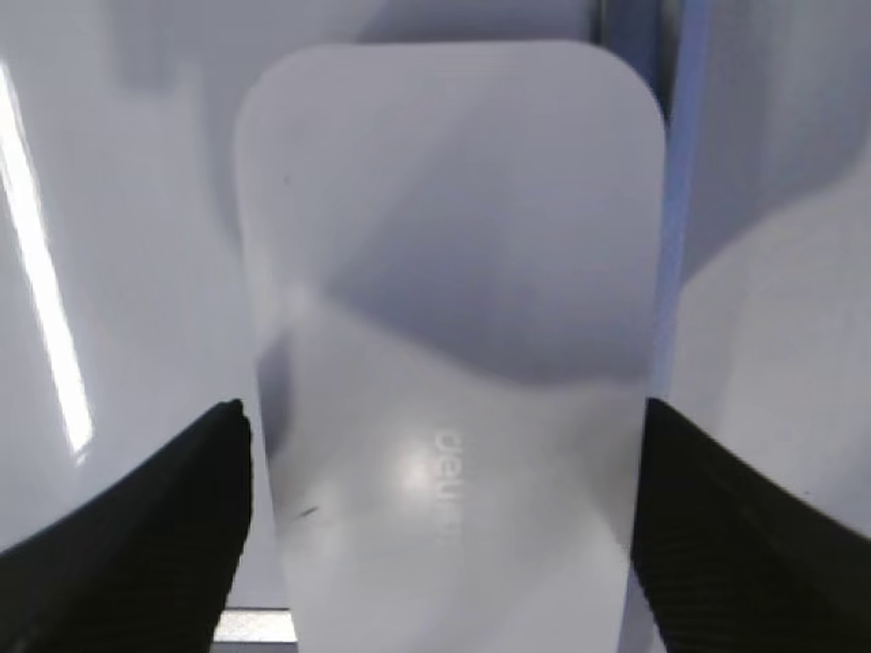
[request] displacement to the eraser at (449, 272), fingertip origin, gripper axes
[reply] Right: 0.3 cm, up: 3.5 cm, back: 0.4 cm
